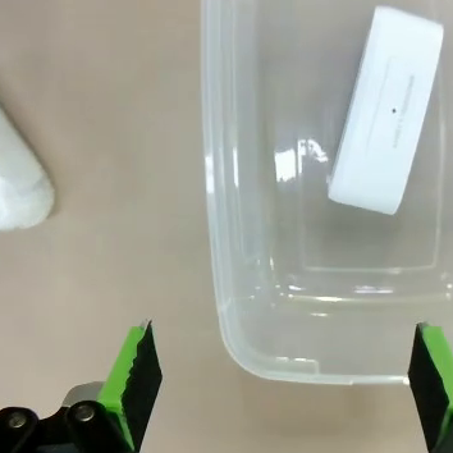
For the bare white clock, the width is 4.9 centimeters.
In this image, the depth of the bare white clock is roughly 28.5 centimeters.
